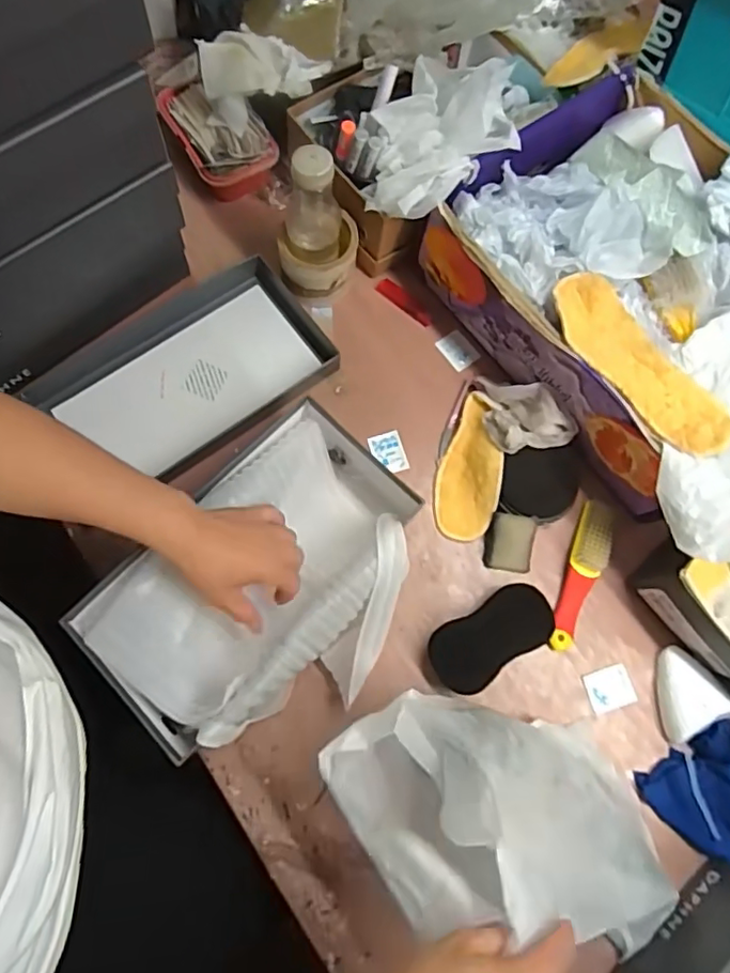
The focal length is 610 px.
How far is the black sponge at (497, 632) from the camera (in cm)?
60.2
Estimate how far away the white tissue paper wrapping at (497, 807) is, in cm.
48.8
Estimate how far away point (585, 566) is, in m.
0.62
